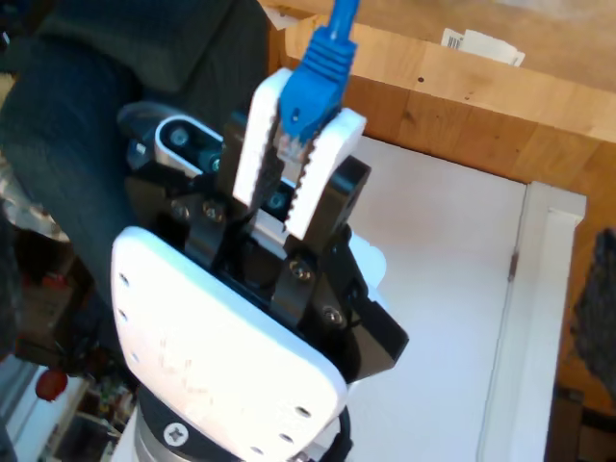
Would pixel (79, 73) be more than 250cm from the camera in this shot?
no

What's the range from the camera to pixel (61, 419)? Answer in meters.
approx. 4.605m

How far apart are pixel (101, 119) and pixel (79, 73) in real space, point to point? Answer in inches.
approx. 3.5in

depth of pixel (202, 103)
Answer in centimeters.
approx. 136.3cm

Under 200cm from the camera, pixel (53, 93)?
yes

